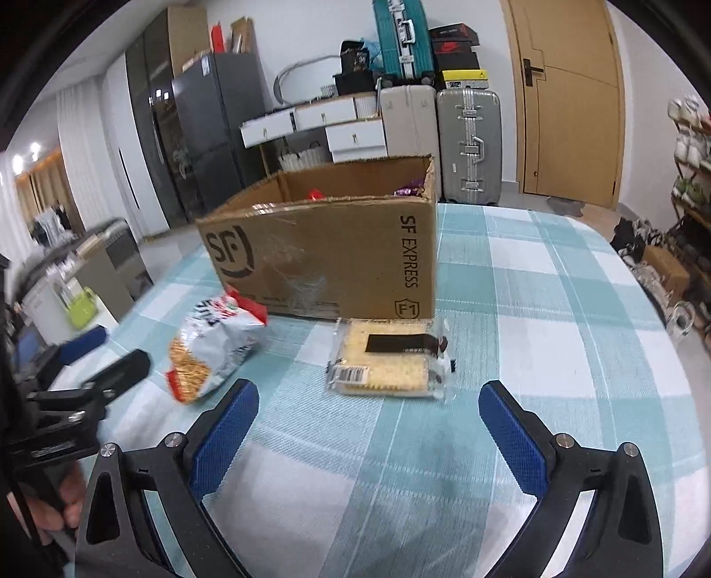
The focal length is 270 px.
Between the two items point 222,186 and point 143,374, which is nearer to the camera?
point 143,374

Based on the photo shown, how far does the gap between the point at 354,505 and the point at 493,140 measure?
1638 millimetres

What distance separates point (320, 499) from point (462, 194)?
1649mm

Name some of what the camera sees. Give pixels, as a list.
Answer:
- box (408, 190)

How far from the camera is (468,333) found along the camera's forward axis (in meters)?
0.201

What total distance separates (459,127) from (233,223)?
4.908 ft

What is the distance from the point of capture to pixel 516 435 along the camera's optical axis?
72mm

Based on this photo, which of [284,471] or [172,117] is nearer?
[284,471]

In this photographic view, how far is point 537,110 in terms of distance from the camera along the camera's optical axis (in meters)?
1.294

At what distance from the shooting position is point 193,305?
0.301 metres

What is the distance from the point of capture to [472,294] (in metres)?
0.235

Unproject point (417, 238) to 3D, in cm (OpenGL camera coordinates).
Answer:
(2.9, 4.2, -15.9)

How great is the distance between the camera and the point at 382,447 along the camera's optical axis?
0.143 metres

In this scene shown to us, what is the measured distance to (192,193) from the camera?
6.779 ft

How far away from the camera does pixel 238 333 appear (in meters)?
0.188

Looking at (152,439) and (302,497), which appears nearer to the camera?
(302,497)

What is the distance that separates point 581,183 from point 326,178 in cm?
230.4

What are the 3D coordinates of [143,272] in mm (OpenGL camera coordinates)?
(-1606, 253, -1445)
